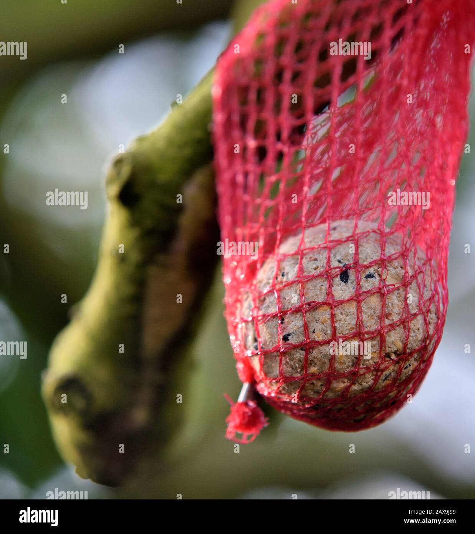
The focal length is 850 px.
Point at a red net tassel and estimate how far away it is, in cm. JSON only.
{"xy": [245, 417], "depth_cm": 25.2}
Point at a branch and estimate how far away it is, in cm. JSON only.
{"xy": [138, 300], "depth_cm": 29.4}
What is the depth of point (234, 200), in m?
0.26
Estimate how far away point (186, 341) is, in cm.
31.3
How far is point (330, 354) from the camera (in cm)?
22.7
